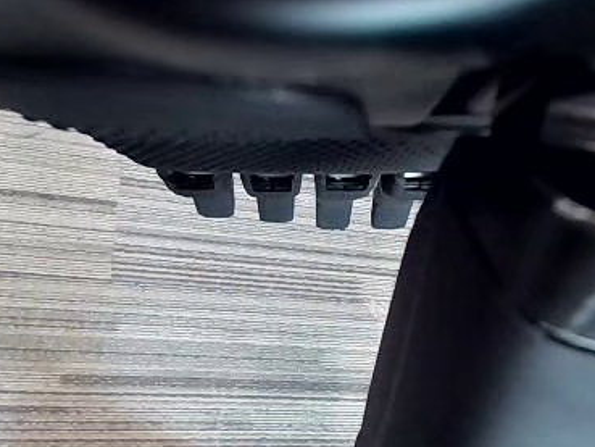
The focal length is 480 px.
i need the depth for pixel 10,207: Relative to the camera, pixel 10,207 sits at a depth of 0.547 m.
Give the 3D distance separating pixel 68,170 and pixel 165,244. Pixel 165,244 lies at a distance from pixel 68,170 of about 0.136 m.
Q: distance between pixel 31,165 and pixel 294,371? Going straight from pixel 31,165 to pixel 294,371 covers 0.382 m.
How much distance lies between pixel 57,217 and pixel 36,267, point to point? The real-world distance between pixel 57,217 and pixel 36,267 is approximately 0.060 m.
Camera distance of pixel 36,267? The depth of pixel 36,267 is 0.536 m.
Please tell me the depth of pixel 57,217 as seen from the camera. The camera is separated from pixel 57,217 by 0.555 m.
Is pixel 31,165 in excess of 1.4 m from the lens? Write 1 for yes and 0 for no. 0
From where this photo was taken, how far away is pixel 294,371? The depth at pixel 294,371 is 0.565 m.
